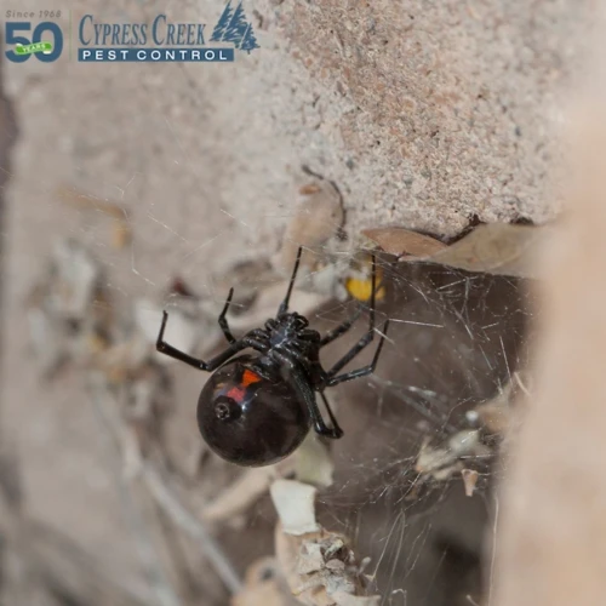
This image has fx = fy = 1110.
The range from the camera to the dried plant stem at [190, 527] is 0.14 m.
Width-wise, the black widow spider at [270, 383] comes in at 0.02 m.
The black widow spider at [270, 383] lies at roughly 0.10 m from the camera.
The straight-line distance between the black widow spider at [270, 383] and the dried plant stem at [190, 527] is 0.04 m.
